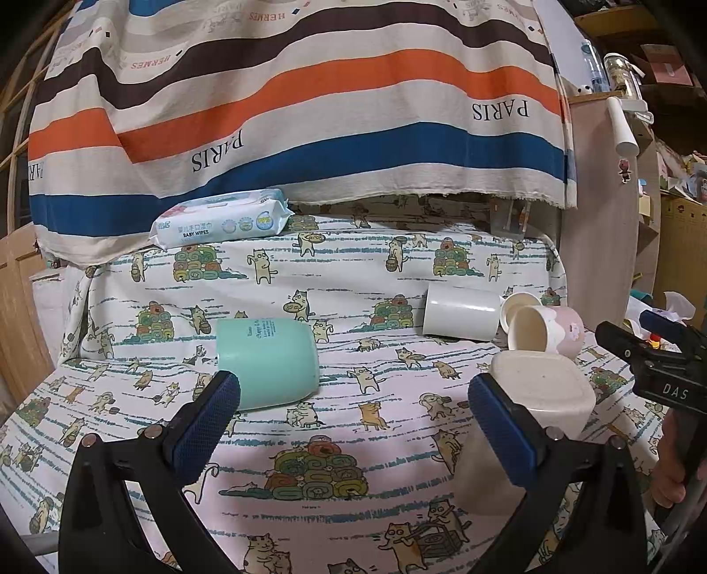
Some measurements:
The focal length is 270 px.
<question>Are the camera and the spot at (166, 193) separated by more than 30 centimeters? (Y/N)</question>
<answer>Y.</answer>
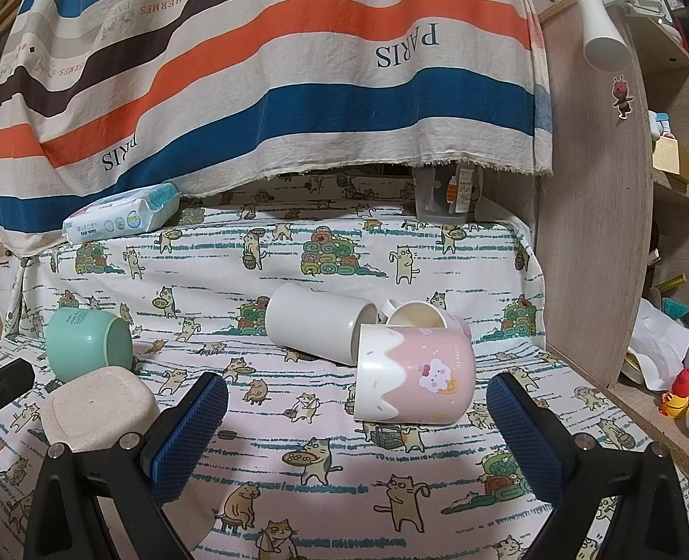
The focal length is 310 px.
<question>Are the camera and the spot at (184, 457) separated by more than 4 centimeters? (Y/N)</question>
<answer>Y.</answer>
